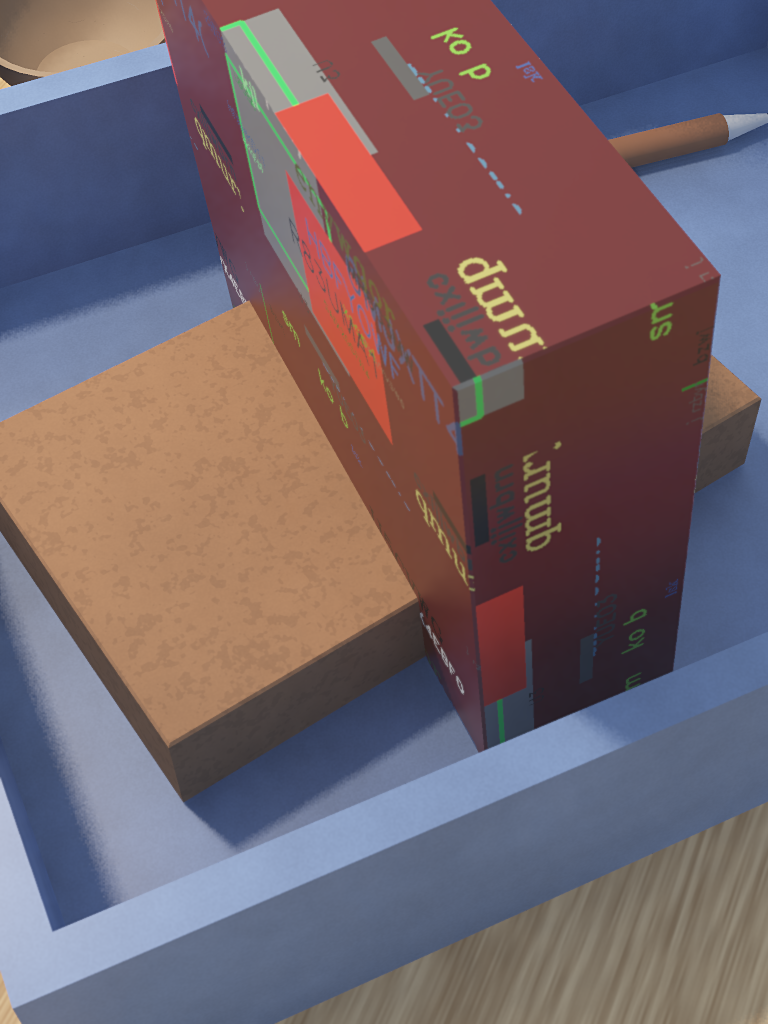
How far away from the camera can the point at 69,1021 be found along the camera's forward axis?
34.5 cm

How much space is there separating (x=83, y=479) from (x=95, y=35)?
0.264 m

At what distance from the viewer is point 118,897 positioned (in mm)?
419

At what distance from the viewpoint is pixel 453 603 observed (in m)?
0.390

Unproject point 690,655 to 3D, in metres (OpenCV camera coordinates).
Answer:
(0.091, 0.043, 0.462)

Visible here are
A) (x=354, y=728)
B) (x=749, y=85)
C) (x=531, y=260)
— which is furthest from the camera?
(x=749, y=85)

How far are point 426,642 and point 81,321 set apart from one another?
0.613 feet

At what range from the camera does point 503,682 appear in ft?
1.331

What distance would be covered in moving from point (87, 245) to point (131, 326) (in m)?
0.039

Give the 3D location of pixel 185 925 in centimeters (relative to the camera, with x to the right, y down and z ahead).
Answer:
(-4.3, 9.0, 33.8)

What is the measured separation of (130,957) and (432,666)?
0.494ft

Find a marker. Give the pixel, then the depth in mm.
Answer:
(684, 137), 587 mm

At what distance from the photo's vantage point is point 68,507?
457 millimetres

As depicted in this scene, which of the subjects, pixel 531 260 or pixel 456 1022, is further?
pixel 456 1022

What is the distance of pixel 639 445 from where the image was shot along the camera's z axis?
0.348 meters

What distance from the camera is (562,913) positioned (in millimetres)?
417

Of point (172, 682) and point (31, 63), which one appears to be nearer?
point (172, 682)

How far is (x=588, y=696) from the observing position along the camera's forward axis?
0.434 meters
